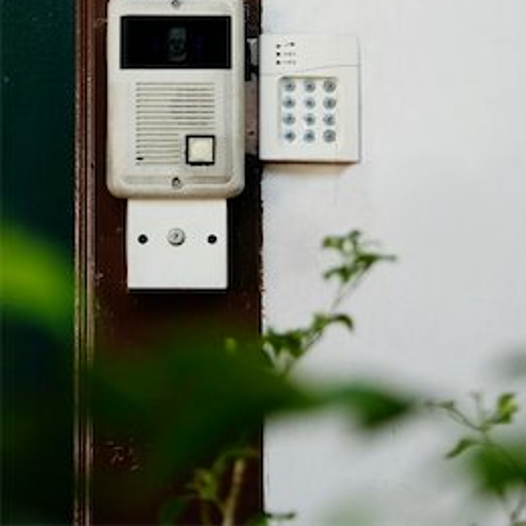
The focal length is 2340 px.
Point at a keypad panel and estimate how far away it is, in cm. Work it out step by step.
Pixel: (308, 110)
Edges: (308, 77), (308, 142)
Apparent size = 142 − 77 = 65 px
Real size ≈ 6.0 cm
Distance from the camera = focal length × real size / apparent size = 2340 × 6.0 / 65 = 216.0 cm
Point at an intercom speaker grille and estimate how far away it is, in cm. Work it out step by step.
Pixel: (170, 120)
Edges: (136, 160), (203, 83)
Apparent size = √((203 − 136)² + (160 − 83)²) = 102 px
Real size ≈ 9.2 cm
Distance from the camera = focal length × real size / apparent size = 2340 × 9.2 / 102 = 211.1 cm
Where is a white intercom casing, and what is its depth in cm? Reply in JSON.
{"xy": [174, 96], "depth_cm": 211.4}
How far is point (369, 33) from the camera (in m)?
2.199
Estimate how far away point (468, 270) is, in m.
2.187
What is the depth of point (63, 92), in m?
2.210
